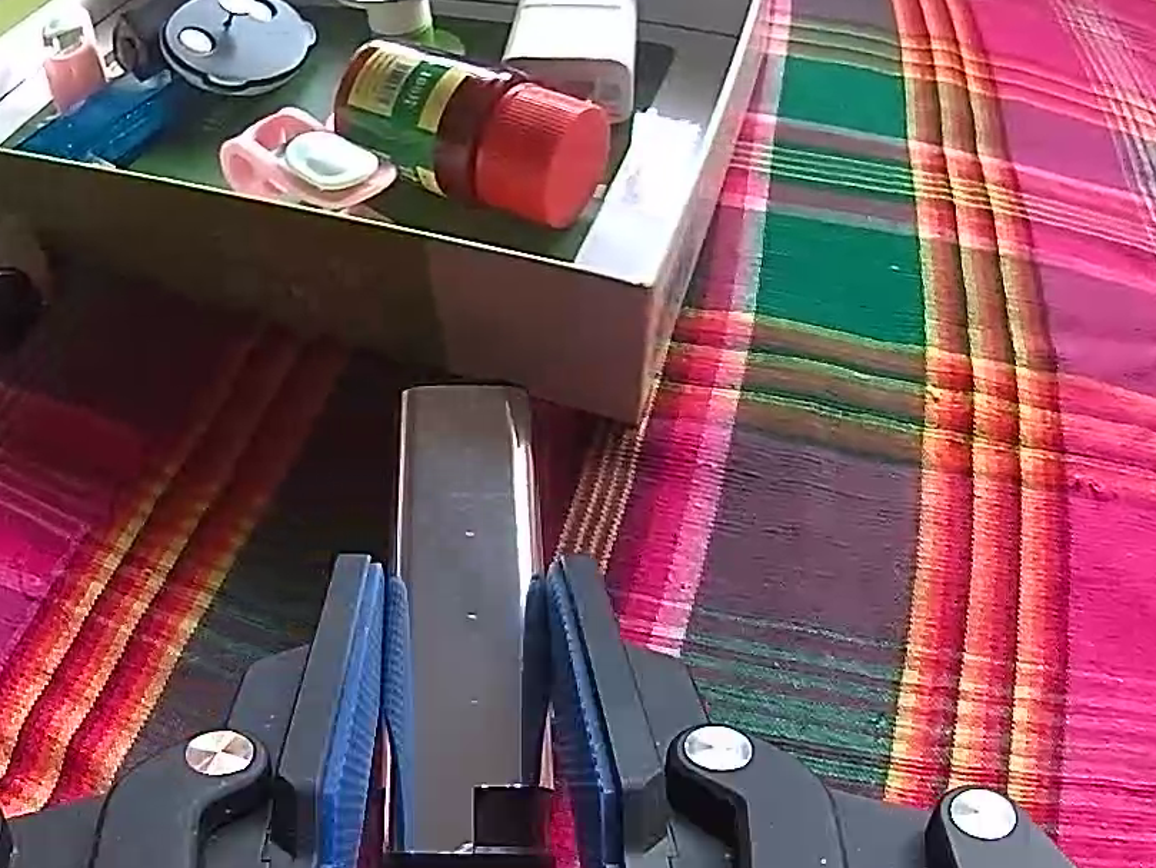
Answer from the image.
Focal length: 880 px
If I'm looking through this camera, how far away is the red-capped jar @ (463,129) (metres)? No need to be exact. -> 0.18 metres.
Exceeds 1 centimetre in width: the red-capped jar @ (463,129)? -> Yep.
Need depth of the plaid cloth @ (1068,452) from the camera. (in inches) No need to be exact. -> 6 inches.
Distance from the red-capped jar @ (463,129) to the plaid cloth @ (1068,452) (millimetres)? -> 140 millimetres.
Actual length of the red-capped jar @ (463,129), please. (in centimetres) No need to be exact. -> 6 centimetres.
